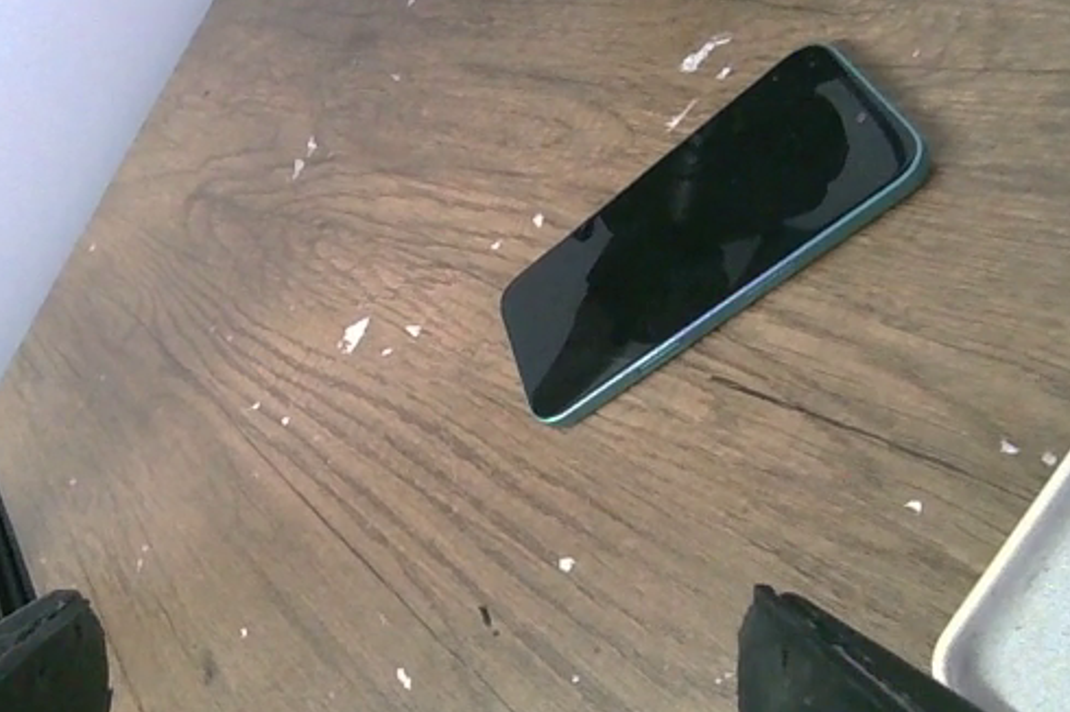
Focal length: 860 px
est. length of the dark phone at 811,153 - 14 cm.
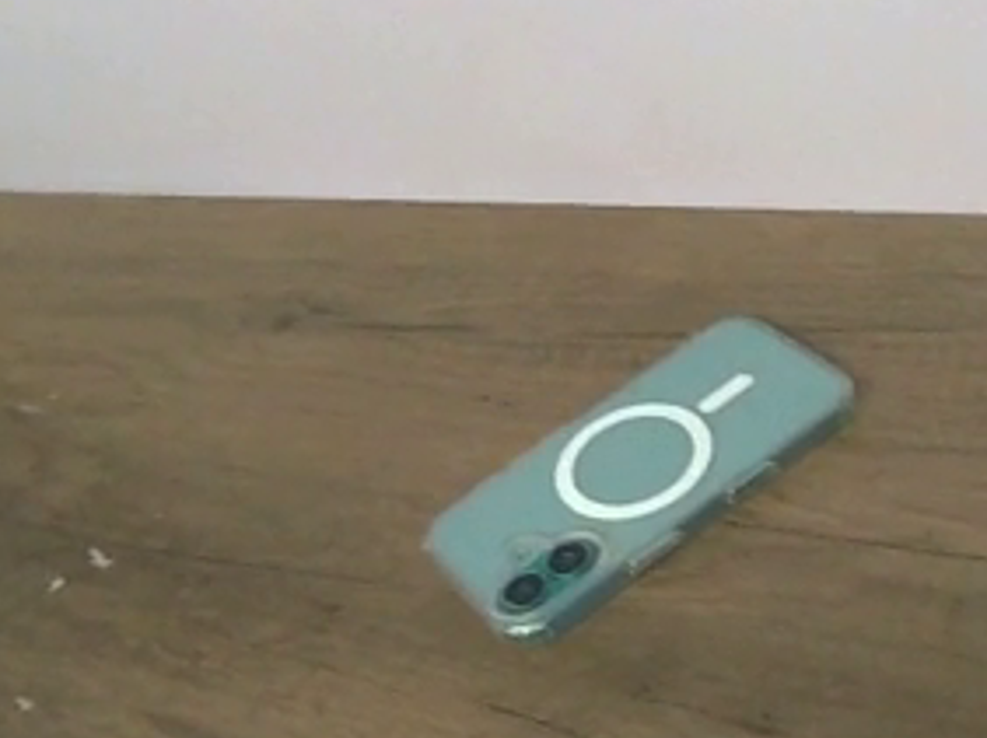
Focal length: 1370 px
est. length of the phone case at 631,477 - 15 cm.
